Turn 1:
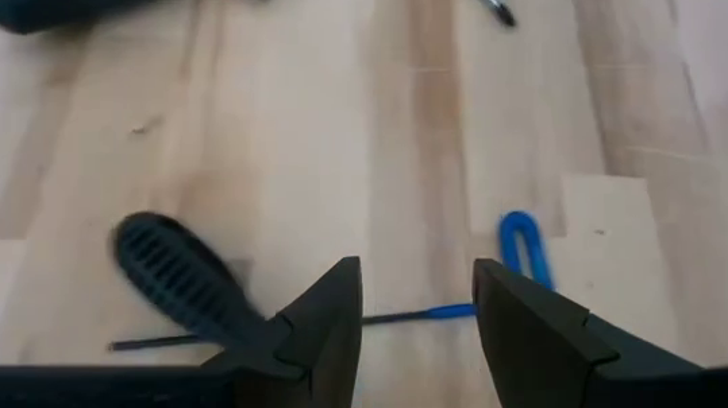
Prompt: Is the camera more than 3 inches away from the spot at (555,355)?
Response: No.

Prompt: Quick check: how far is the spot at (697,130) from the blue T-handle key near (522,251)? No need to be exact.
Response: Around 5 inches.

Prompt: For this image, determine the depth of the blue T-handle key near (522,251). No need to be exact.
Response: Around 7 inches.

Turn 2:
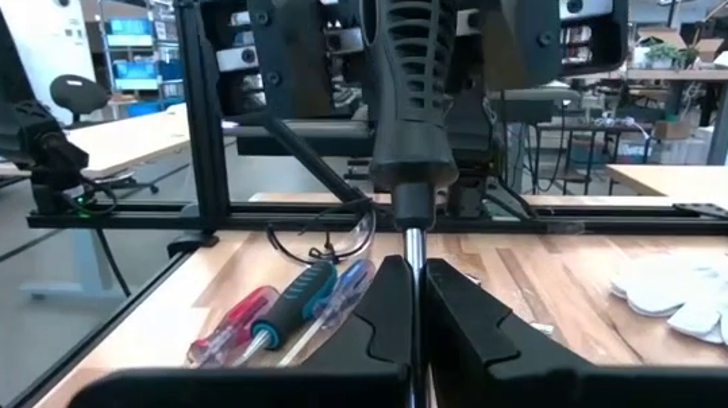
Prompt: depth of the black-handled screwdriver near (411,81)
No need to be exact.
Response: Around 4 inches.

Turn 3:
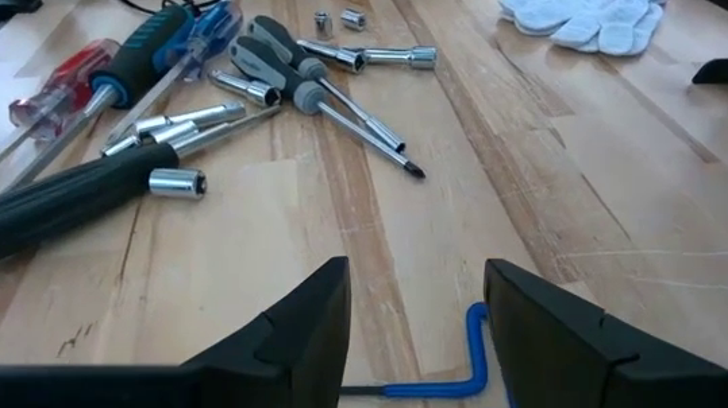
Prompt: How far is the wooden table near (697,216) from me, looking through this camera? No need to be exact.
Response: Around 9 inches.

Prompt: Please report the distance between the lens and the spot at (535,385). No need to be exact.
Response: Around 3 inches.

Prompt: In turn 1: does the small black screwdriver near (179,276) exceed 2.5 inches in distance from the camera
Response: Yes.

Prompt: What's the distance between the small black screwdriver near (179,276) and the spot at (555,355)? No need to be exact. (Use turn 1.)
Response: Around 5 inches.

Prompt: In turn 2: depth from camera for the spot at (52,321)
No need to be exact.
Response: Around 72 inches.

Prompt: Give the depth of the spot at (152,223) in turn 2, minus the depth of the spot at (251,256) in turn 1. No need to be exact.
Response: 18 inches.

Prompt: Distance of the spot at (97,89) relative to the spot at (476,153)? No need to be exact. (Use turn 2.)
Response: Around 140 inches.

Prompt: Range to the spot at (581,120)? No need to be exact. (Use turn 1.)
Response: Around 8 inches.

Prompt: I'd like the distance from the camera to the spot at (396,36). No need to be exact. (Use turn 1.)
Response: Around 9 inches.

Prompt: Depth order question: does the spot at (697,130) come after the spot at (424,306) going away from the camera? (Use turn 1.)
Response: Yes.

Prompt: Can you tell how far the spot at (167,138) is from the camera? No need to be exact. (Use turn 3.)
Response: Around 11 inches.

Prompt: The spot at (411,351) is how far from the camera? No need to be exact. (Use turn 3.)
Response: Around 7 inches.

